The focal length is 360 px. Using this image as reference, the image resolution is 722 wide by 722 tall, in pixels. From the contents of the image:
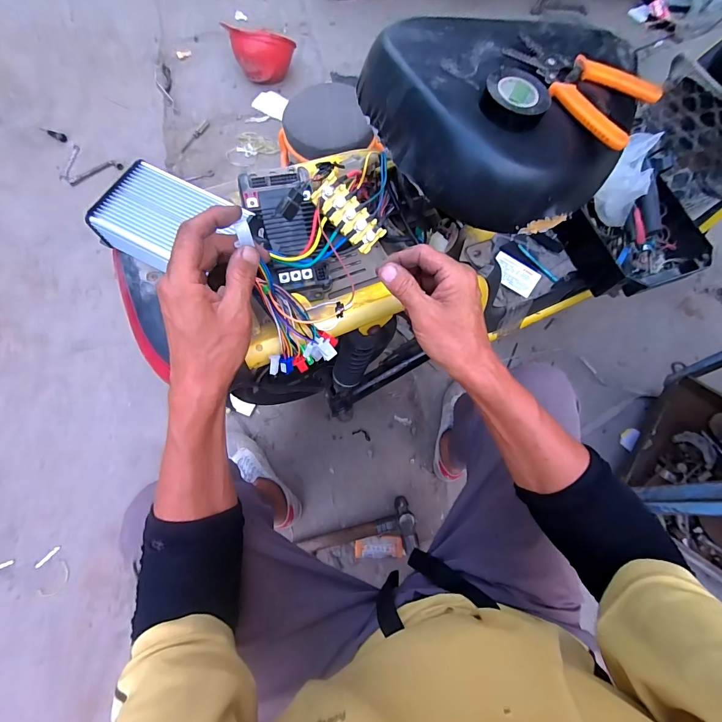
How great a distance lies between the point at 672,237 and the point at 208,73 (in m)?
1.57

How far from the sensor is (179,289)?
27.5cm

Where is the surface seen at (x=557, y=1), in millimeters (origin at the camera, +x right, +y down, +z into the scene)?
(757, -1388, 1396)

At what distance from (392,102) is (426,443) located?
29.94 inches

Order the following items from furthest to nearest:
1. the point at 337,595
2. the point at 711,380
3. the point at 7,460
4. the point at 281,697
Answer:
1. the point at 711,380
2. the point at 7,460
3. the point at 337,595
4. the point at 281,697

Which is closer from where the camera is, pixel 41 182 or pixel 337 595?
pixel 337 595

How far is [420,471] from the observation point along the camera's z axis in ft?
3.02

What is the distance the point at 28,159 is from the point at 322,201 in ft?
4.50

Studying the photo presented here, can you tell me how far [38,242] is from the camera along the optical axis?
1.07 metres

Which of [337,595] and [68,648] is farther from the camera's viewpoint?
[68,648]

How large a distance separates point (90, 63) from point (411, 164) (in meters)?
1.68

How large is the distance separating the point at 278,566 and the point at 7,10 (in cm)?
236.5

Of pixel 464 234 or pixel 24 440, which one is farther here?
pixel 24 440

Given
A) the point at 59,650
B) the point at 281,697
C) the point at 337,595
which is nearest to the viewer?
the point at 281,697

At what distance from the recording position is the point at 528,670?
0.819 feet

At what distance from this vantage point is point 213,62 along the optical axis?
1.35 metres

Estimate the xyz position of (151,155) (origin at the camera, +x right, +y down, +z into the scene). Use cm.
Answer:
(-70.7, -69.3, 122.0)

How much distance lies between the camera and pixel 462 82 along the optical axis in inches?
13.68

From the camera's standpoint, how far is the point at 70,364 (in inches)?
37.77

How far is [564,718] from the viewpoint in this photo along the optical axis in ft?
0.67

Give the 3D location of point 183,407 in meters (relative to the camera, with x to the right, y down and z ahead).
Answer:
(-0.148, 0.038, 0.301)

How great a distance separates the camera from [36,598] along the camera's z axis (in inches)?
30.03

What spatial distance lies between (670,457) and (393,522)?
0.67 meters
